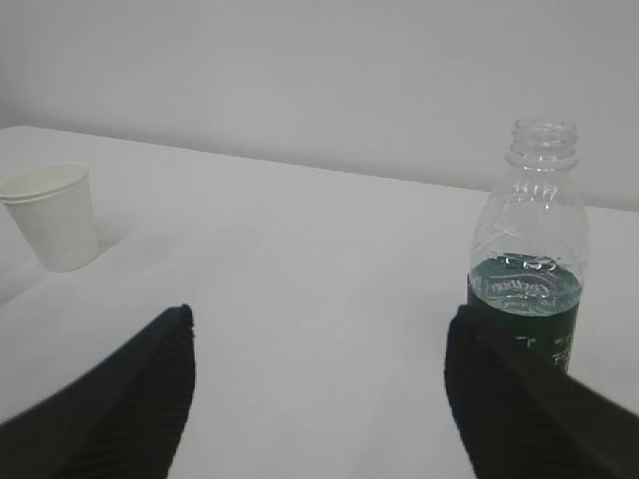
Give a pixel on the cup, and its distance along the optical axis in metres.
(51, 218), 0.422 meters
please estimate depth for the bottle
I'd estimate 0.247 meters.
